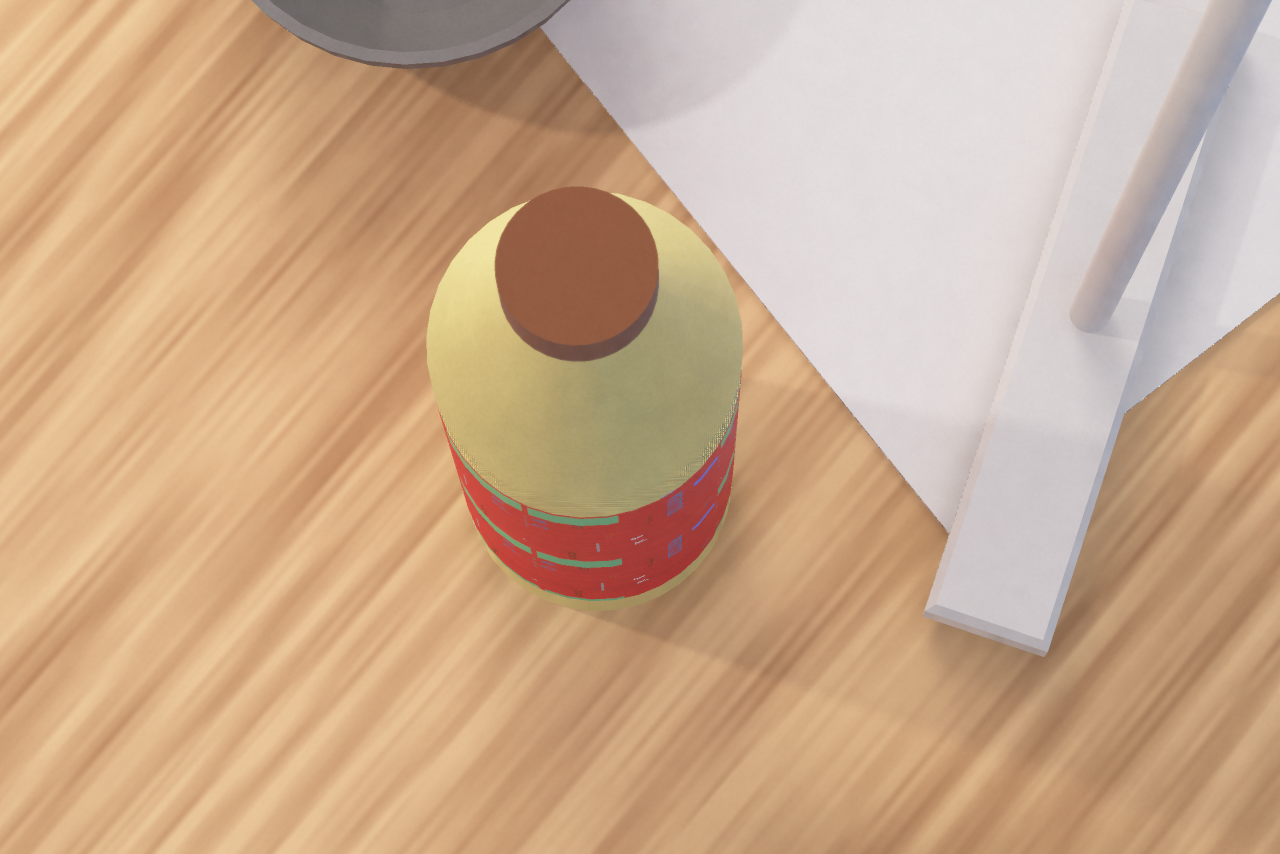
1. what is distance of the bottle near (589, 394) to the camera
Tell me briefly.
Close to 66.8 cm.
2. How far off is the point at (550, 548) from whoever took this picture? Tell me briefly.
It's 75.6 cm away.
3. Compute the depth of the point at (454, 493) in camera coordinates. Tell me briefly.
Roughly 83.8 cm.
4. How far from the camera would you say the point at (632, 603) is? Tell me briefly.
82.7 cm or so.
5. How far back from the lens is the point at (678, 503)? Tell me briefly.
73.2 cm or so.
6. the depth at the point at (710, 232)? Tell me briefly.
It's about 84.9 cm away.
